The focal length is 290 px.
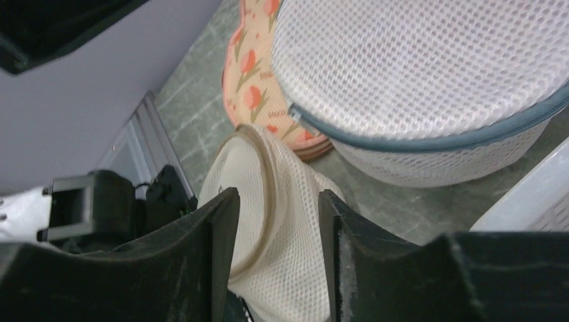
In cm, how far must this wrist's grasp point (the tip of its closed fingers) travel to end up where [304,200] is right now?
11.6

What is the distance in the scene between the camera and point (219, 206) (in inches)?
4.50

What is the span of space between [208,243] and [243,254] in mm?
197

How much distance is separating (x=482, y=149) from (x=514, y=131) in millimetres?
33

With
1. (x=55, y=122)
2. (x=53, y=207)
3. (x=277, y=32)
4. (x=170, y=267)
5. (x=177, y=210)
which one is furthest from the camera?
(x=55, y=122)

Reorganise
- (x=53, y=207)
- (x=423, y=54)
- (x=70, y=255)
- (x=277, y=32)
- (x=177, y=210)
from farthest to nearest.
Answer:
1. (x=177, y=210)
2. (x=53, y=207)
3. (x=277, y=32)
4. (x=423, y=54)
5. (x=70, y=255)

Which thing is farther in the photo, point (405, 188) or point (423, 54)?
point (405, 188)

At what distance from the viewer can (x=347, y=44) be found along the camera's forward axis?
16.0cm

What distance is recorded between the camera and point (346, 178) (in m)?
0.287

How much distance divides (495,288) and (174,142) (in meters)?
0.495

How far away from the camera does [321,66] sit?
157mm

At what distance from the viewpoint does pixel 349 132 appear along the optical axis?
13.7cm

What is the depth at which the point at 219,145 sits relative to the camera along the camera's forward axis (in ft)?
1.343

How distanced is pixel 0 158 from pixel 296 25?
61.4 cm

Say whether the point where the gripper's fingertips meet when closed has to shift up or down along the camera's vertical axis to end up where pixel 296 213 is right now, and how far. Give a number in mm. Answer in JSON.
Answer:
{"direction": "down", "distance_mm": 31}

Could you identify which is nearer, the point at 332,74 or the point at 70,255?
the point at 70,255

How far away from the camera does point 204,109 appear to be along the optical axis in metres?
0.450

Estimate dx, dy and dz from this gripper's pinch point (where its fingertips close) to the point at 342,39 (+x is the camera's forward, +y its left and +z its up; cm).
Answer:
(1.2, -3.5, 8.5)

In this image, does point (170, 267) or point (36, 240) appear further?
point (36, 240)

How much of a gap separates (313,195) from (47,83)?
0.485m

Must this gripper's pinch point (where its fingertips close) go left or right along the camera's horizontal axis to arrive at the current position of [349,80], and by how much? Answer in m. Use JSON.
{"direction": "right", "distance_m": 0.037}

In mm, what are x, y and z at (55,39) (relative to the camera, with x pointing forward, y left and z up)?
(110, 90, 46)

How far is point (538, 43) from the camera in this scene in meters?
0.124

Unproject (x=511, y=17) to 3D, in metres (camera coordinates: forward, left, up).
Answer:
(0.134, -0.103, 0.066)

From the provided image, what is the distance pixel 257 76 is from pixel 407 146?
0.263 meters

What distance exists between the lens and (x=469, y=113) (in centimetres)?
12.1

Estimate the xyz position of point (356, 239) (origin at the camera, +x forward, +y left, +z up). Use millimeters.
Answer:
(80, -18, -22)
